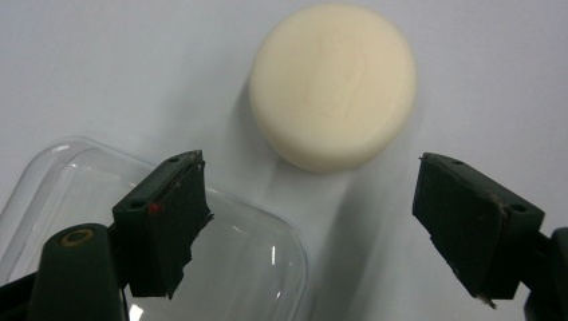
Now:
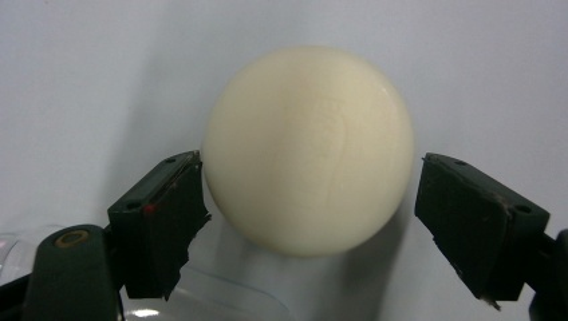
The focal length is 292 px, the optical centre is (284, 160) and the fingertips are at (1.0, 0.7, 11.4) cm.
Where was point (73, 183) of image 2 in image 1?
[130, 113]
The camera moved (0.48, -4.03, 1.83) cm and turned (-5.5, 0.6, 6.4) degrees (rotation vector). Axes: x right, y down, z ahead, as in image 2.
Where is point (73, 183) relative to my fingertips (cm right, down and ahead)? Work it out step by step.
Same point in image 1: (130, 113)
Lens distortion: small
With the camera's turn undone = (130, 113) rotated by (5.5, -0.6, -6.4) degrees = (117, 102)
Disparity in y = 102 − 183 = -81 px
Pixels from centre = 102 − 160 = -58 px
Depth = (focal length × move down − pixels from centre × move ahead) ÷ disparity = (292 × (-4.03) − (-58) × 1.83) ÷ (-81) = (-1176.76 − (-106.14)) ÷ (-81) = -1070.62 ÷ (-81) = 13.2 cm
Right of the camera ≈ -9.7 cm
Down from the camera ≈ 1.1 cm
Offset = (right, down, depth) − fingertips = (-9.7, 1.1, 13.2) − (1.0, 0.7, 11.4) = (-10.7, 0.4, 1.8) cm
Between the fingers? no
